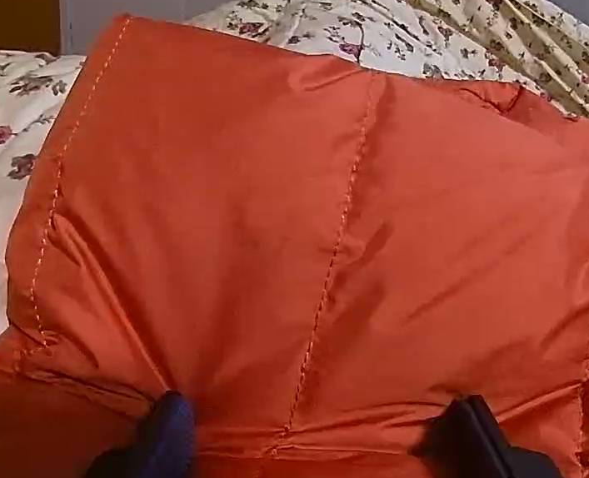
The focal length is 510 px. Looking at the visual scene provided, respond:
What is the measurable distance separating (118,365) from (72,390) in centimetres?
1.4

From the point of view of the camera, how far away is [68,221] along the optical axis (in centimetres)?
10.9

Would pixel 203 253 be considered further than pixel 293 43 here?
No

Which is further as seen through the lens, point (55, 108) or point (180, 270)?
point (55, 108)

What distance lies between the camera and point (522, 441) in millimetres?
96

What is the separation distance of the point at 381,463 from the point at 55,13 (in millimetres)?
1609

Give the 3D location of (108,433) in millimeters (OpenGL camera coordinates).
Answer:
(-39, -40, -97)

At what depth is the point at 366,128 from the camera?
0.118 m

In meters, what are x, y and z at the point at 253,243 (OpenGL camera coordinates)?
(-0.008, -0.001, -0.107)

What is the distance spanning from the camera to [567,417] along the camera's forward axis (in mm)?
99

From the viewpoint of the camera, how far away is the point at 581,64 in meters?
0.691

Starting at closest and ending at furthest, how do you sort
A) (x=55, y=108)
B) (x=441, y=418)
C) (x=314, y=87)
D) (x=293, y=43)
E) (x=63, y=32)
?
(x=441, y=418) → (x=314, y=87) → (x=55, y=108) → (x=293, y=43) → (x=63, y=32)

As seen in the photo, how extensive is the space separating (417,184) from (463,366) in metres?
0.041

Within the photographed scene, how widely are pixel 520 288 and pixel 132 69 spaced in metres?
0.107

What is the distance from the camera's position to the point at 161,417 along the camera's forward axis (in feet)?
0.297

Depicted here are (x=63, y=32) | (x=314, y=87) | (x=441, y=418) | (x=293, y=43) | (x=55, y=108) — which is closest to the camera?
(x=441, y=418)

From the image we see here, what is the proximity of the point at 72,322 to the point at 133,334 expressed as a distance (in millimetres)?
14

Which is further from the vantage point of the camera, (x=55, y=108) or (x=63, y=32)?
(x=63, y=32)

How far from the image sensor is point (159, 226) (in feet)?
0.355

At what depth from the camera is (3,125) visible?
23.9cm

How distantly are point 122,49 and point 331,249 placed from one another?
7.7 centimetres

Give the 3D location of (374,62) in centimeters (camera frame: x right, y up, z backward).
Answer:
(7.0, 15.9, -44.1)

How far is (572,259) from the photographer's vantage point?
0.113m
